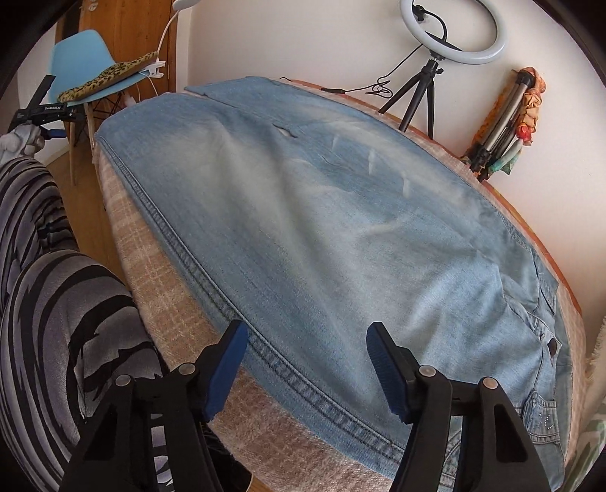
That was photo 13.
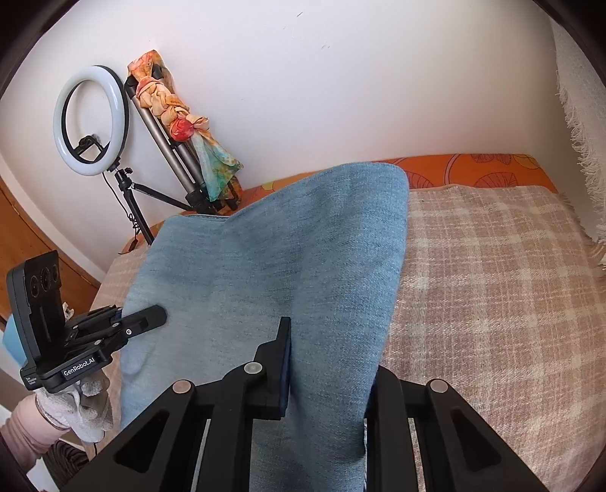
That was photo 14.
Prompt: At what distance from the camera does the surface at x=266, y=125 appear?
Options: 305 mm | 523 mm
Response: 305 mm

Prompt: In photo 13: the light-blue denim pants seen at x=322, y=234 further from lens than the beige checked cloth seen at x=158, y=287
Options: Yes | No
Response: Yes

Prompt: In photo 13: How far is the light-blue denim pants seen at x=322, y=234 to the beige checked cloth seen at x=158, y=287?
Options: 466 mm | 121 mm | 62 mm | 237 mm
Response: 121 mm

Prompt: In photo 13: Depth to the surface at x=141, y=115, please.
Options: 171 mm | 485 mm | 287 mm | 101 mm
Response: 287 mm

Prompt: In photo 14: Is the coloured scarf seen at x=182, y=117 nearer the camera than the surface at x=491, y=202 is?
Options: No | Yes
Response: No

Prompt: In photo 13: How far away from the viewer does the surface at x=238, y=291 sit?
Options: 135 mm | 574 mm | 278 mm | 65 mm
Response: 135 mm

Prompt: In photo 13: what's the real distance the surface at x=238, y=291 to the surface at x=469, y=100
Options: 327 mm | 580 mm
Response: 580 mm

